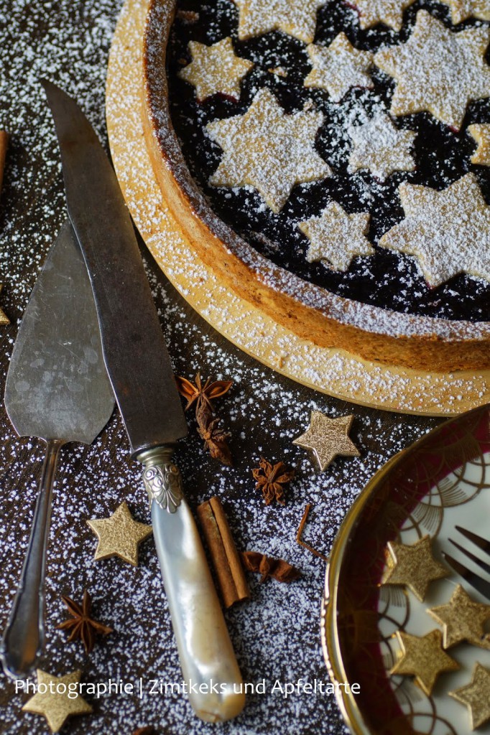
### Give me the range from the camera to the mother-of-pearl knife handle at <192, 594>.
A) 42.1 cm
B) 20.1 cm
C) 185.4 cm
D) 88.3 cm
A)

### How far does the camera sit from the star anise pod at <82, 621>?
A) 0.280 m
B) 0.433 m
B)

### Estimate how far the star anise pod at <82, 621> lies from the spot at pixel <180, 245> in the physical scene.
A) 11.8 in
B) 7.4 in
B)

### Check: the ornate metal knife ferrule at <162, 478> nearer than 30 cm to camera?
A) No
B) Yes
A)

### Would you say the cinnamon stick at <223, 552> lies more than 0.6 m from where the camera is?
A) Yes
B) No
B)

